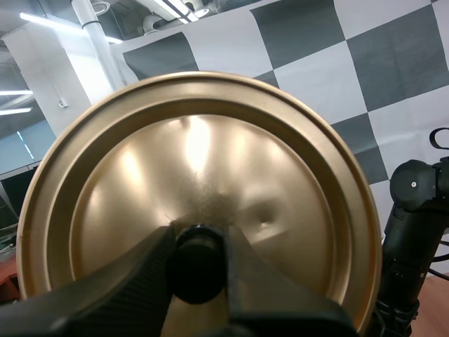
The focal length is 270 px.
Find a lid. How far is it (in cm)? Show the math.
Location: (184, 150)
Endpoints: (34, 176), (375, 211)
Size in pixels = sqrt((375 - 34)^2 + (211 - 176)^2) = 343 px
Actual size: about 17.9 cm
Depth = focal length * actual size / size in pixels = 270 * 17.9 / 343 = 14.1 cm
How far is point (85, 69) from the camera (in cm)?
370.0
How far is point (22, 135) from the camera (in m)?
4.347
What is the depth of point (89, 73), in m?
3.735
